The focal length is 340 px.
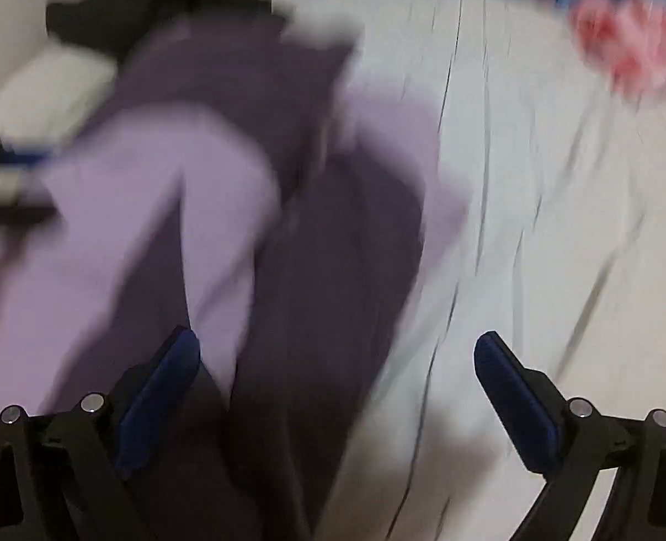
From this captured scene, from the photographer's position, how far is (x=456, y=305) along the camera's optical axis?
0.231 meters

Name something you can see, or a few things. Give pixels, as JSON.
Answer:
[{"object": "garment", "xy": [203, 221]}]

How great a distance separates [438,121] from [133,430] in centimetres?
39.4

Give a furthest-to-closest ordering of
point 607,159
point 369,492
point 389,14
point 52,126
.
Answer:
point 389,14
point 52,126
point 607,159
point 369,492

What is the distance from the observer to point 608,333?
0.196 metres

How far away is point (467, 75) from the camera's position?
410 millimetres

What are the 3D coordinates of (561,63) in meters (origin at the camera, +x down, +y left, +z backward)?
(-0.347, -0.399, -0.409)

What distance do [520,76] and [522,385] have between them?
0.509 m

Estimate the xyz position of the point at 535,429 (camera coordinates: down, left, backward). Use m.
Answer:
(0.043, -0.052, -0.071)

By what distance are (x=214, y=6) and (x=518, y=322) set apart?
68.1 centimetres

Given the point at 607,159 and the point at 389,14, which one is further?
the point at 389,14

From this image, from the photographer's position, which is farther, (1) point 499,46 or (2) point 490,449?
(1) point 499,46

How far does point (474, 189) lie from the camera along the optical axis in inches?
11.61

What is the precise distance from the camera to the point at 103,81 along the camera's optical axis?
1.578ft

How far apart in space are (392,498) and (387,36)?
2.095ft

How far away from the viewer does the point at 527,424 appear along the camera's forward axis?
0.074m

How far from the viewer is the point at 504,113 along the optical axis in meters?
0.354

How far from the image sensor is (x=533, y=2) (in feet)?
1.682
